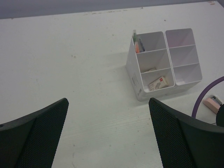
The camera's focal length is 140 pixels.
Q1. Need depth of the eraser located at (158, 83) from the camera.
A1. 40.9 cm

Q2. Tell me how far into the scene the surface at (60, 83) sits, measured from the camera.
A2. 42.5 cm

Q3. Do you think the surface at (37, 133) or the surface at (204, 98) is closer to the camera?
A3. the surface at (37, 133)

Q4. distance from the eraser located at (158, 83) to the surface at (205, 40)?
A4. 36.2 cm

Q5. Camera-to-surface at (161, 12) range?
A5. 64.0 cm

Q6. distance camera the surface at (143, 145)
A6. 36.1 cm

